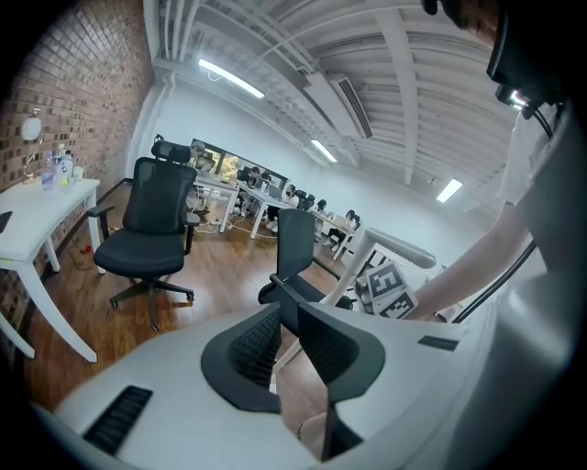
Pixel x=332, y=139 appears at a camera distance of 3.44 metres.
The range from the camera to pixel x=292, y=129 is 3.51 metres.
The camera sees pixel x=195, y=200 at a depth of 2.08 metres.
Between pixel x=266, y=234 and pixel x=348, y=172, the greater distance from the camera belongs to pixel x=348, y=172.
The actual distance between pixel x=348, y=172 and pixel x=266, y=234 is close to 3.69 metres.
The distance from the camera to pixel x=210, y=131 is 2.68 metres.
Between pixel x=210, y=131 and pixel x=292, y=129, the distance is 2.24 metres.
Looking through the camera, pixel x=234, y=325 is about 0.07 metres away.
